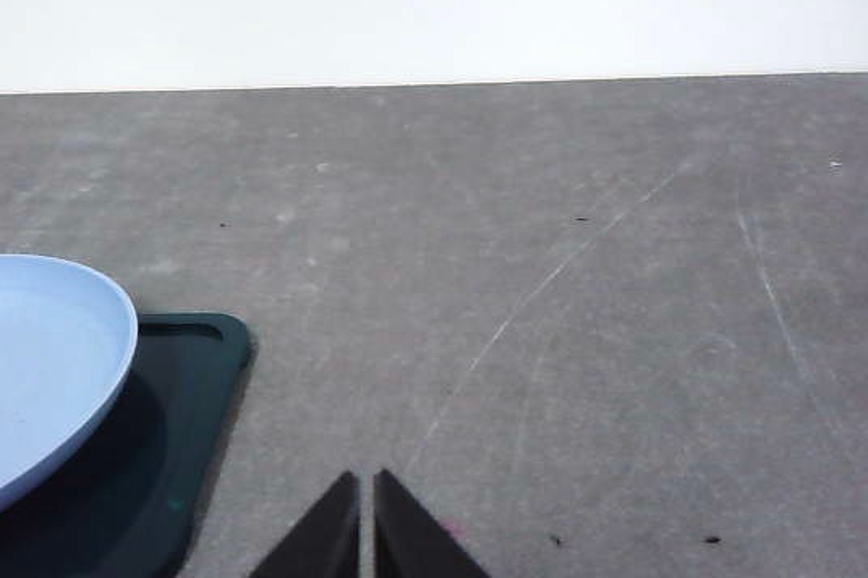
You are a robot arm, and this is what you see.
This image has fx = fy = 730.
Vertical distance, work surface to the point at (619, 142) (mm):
0
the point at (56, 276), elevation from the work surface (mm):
29
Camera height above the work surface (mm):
212
